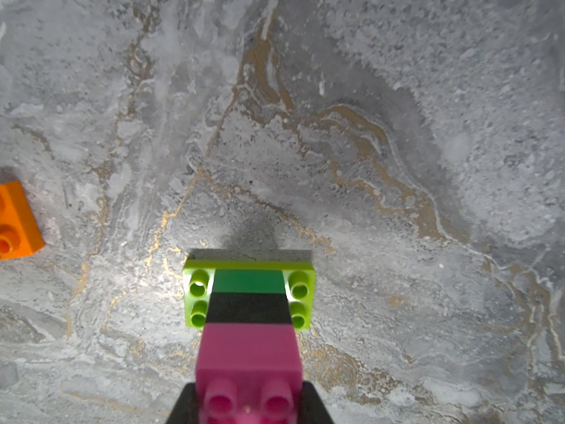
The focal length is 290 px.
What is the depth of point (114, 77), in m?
0.121
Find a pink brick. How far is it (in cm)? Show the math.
Position in the image: (248, 357)
Edge pixels: (196, 390), (299, 391)
Size in pixels = √((299 − 196)² + (391 − 390)²) = 103 px
Physical size ≈ 2.9 cm
Depth = focal length × physical size ÷ size in pixels = 290 × 2.9 ÷ 103 = 8.2 cm
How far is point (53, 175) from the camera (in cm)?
13.4
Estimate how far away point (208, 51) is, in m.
0.118
